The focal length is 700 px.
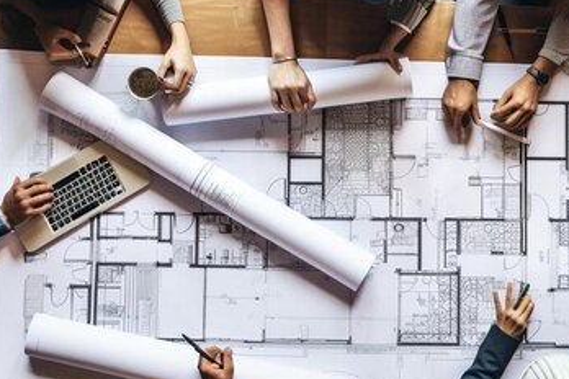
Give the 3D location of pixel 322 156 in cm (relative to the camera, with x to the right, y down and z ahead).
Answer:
(8, -7, 153)

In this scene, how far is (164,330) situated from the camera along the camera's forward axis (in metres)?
1.52

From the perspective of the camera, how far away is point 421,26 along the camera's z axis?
150 centimetres

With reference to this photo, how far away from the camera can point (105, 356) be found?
147cm

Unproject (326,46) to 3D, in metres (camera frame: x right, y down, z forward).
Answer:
(0.09, -0.31, 1.52)

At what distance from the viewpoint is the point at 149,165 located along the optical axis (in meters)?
1.50

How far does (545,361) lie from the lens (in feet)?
4.43

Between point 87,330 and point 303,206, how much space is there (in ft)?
1.71

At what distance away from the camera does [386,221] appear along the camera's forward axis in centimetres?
151

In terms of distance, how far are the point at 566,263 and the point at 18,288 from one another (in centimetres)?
117

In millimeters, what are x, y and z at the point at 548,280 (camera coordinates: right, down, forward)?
(571, 196, 1492)

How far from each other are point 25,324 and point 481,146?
3.43ft

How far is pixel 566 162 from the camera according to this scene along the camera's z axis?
1.50 m

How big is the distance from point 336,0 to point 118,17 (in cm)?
47

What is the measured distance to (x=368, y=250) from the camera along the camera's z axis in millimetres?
1509

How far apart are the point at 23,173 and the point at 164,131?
31cm

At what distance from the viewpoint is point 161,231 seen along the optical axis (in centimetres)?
153

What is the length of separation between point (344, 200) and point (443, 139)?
0.83ft
